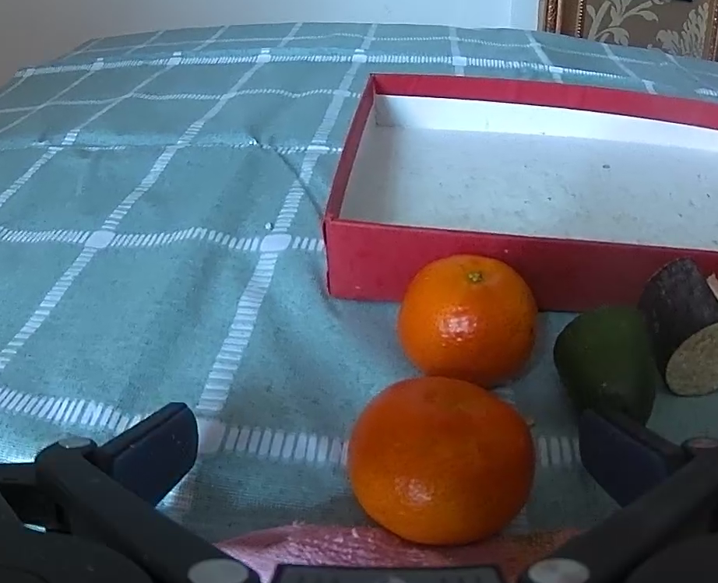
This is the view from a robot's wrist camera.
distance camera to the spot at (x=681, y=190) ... 289 millimetres.
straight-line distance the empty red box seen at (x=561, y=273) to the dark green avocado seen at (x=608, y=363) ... 48 millimetres.
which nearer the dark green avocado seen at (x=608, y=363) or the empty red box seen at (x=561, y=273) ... The dark green avocado.
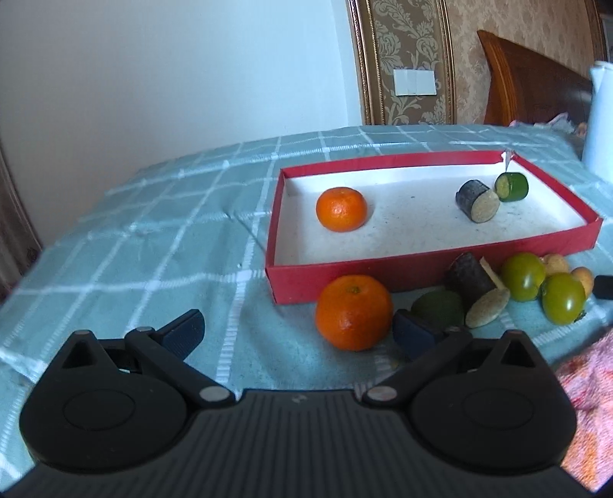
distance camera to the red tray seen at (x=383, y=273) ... 171 millimetres.
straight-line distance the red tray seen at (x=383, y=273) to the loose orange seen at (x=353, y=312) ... 43 millimetres.
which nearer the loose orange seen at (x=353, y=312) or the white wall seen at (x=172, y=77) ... The loose orange.
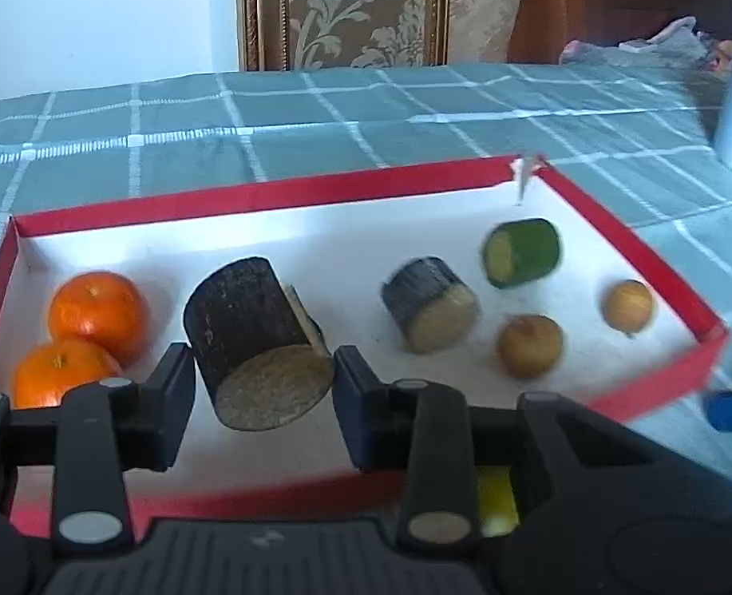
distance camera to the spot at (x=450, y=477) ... 79 millimetres.
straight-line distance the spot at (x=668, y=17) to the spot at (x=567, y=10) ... 531 millimetres.
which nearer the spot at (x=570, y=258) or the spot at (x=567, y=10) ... The spot at (x=570, y=258).
